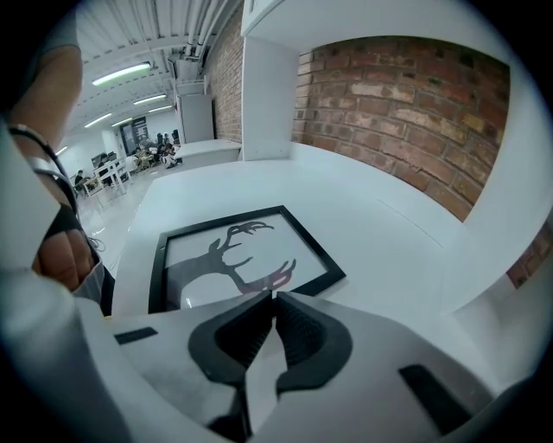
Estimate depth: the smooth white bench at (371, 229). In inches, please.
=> ~8.5 inches.
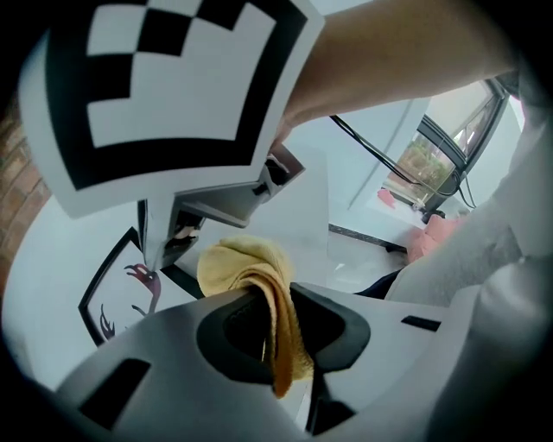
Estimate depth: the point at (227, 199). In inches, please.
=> ~2.6 inches.
